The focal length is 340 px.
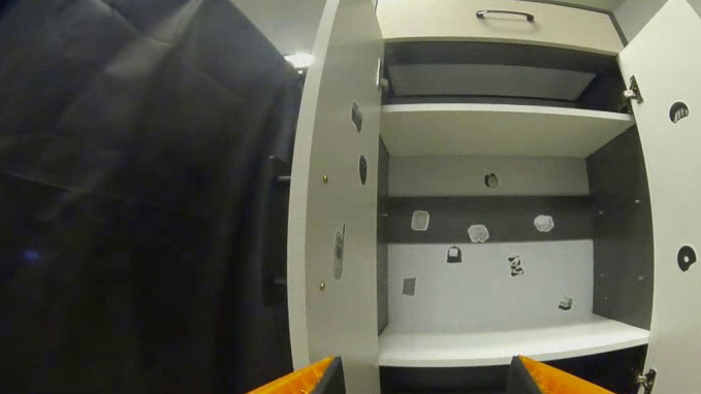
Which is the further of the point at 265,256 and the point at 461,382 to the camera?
the point at 265,256

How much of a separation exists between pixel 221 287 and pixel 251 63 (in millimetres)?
729

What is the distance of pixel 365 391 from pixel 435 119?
1.636 feet

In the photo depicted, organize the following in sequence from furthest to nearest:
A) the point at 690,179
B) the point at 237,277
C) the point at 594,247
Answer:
the point at 237,277 > the point at 594,247 > the point at 690,179

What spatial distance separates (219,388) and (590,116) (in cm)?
106.9

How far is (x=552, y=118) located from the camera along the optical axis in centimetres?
48.6

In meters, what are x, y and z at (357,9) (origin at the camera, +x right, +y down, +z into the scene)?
(-0.006, -0.266, 0.354)

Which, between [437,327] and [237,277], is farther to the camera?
[237,277]

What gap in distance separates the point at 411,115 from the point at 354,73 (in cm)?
21.4

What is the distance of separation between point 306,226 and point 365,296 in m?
0.207

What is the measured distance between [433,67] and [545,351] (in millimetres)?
649

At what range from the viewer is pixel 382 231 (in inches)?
25.59

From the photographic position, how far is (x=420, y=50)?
1.912 feet

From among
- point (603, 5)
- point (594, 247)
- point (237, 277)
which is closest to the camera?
point (594, 247)

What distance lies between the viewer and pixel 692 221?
0.852 feet

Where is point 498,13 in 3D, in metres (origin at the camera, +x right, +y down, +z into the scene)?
(0.271, -0.436, 0.528)

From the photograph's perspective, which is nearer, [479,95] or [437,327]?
[437,327]

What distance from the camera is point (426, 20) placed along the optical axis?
55.6 centimetres

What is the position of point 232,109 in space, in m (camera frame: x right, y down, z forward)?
(-0.338, -0.273, 0.856)

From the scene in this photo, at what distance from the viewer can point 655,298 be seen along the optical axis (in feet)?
1.070

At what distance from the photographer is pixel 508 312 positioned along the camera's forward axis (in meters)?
0.619

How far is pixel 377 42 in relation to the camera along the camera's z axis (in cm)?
49.0

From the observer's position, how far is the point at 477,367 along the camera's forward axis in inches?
23.37
